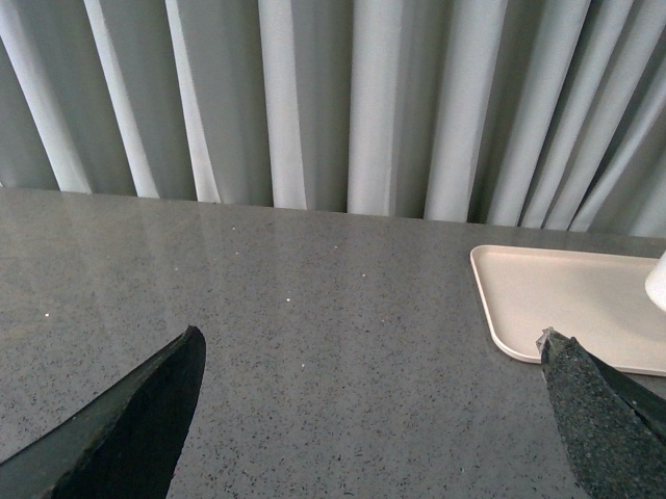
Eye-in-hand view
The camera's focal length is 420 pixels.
### What's the camera depth reading for point (350, 481), in cm?
around 30.7 centimeters

### what is distance between point (26, 450) and point (399, 383)
[cm]
around 35.4 centimeters

### Checking: how far is point (109, 250) from my camera right now, in cm?
around 58.6 centimeters

### How far off is point (26, 450) from whoever took this picture, in cm?
around 6.2 centimeters

### i need the depth for point (399, 383)
[cm]
around 38.7 centimeters

### Estimate depth: point (298, 20). [cm]
around 53.4 centimeters

### Say the depth of point (303, 297). [cm]
around 49.8 centimeters

### Work out how far point (143, 207) is from the camera's viewpoint. [cm]
around 70.7 centimeters

